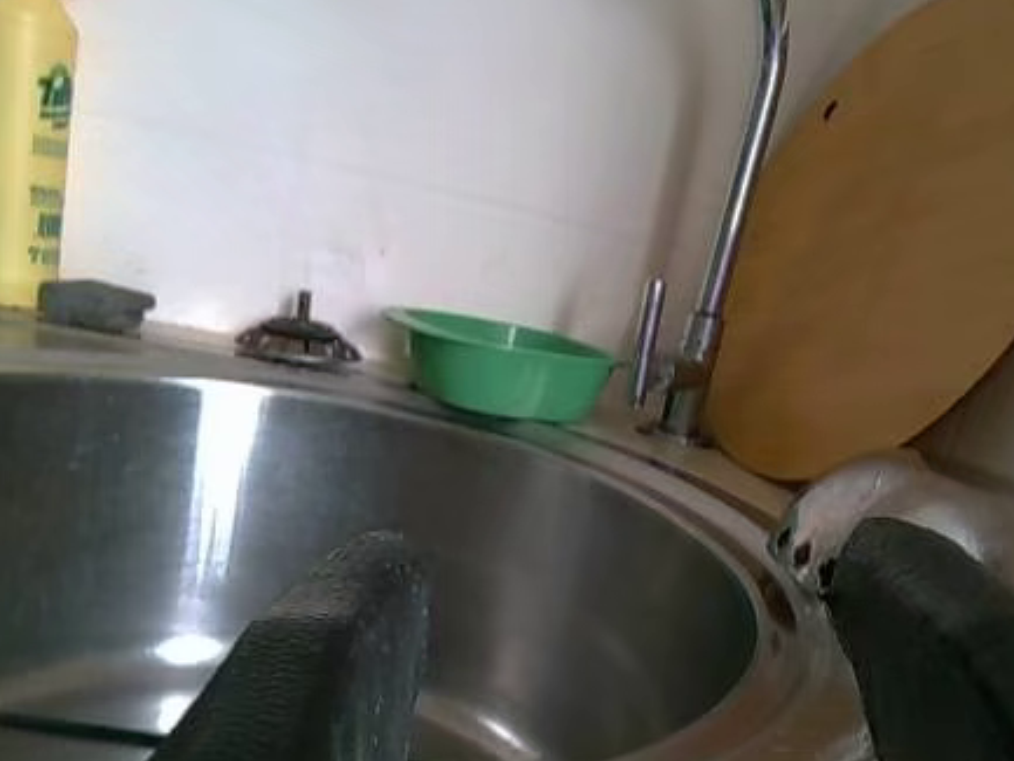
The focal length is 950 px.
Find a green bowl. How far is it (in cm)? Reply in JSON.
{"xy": [476, 366], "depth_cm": 51.6}
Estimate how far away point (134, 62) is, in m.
0.538
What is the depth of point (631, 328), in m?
0.655
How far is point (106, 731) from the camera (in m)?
0.455
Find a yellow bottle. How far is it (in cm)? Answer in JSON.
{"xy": [24, 33], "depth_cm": 48.7}
